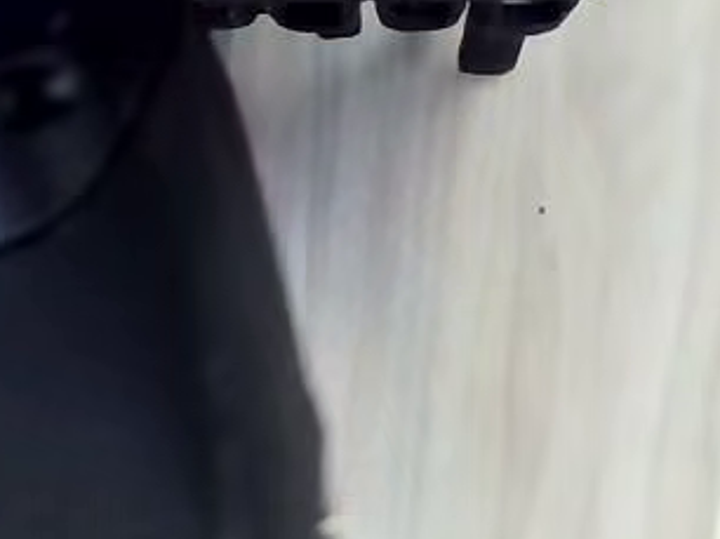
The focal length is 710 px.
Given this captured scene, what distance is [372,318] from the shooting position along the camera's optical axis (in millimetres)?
185

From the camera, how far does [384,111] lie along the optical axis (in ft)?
0.565

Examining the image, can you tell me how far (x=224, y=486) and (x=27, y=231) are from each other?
31 millimetres

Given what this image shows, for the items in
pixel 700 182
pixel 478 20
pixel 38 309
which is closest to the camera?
pixel 38 309

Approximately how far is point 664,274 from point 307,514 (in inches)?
4.98

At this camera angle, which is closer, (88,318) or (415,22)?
(88,318)

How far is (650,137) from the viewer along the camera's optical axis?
17.1cm

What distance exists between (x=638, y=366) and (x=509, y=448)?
0.124 ft

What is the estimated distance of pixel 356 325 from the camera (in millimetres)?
186

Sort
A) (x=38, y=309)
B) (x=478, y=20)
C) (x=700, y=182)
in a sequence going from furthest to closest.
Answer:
1. (x=700, y=182)
2. (x=478, y=20)
3. (x=38, y=309)

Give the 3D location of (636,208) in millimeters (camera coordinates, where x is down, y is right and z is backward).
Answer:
(-15, 66, -173)

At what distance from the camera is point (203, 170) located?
0.062 m

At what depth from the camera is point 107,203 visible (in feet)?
0.152

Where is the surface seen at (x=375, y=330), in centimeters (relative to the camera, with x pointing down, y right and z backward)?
(1.5, 0.4, -18.6)

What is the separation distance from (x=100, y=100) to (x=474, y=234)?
0.140 m

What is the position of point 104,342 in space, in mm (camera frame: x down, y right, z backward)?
(5, -17, -48)

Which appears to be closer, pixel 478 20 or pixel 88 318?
pixel 88 318

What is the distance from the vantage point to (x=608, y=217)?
0.174 meters

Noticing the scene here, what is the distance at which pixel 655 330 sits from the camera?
18.3 cm

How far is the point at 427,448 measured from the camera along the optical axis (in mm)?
187

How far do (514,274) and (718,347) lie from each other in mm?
53

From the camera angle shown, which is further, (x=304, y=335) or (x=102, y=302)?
(x=304, y=335)

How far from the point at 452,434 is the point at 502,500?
19mm
